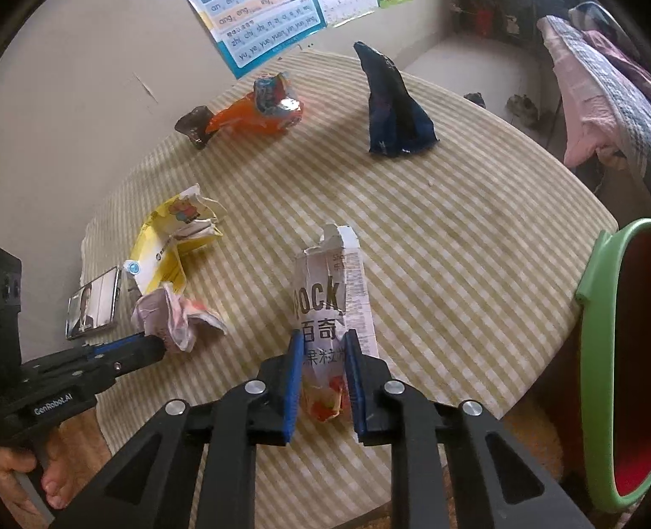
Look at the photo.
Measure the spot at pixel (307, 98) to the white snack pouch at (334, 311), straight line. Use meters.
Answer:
about 0.276 m
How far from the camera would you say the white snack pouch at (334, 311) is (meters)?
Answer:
about 0.121 m
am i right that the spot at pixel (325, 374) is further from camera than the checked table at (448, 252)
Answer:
nope
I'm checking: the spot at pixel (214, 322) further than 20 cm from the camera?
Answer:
nope
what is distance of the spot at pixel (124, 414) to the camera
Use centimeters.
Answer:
about 16.6 cm
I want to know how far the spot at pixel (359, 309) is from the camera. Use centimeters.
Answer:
about 12.5 cm
